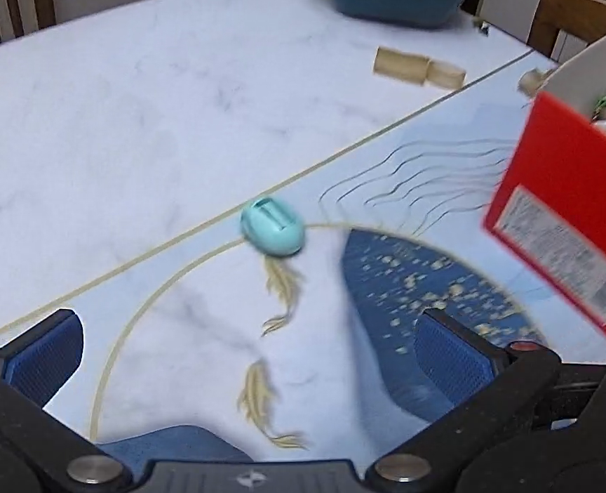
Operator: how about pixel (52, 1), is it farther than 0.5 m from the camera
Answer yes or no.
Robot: yes
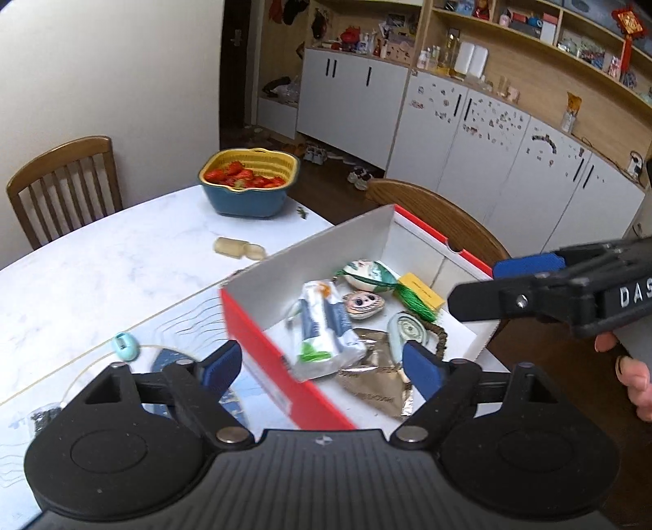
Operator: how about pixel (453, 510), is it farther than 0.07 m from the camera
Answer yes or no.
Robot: no
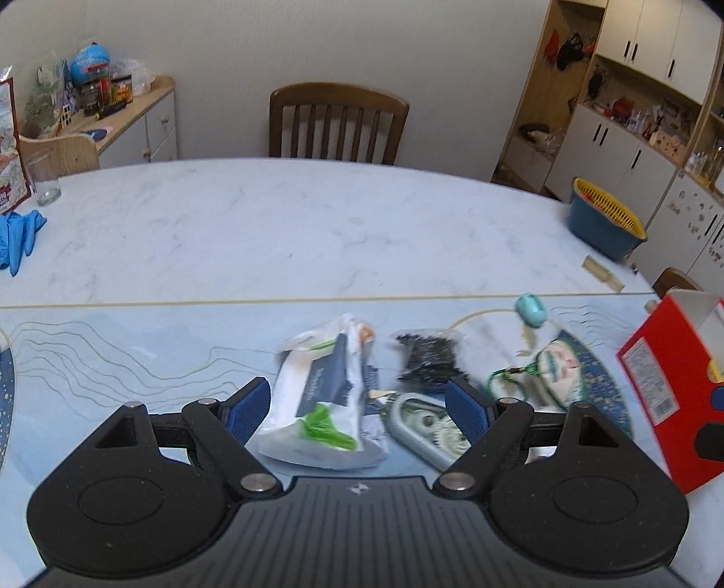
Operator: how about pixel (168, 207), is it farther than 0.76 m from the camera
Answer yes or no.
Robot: no
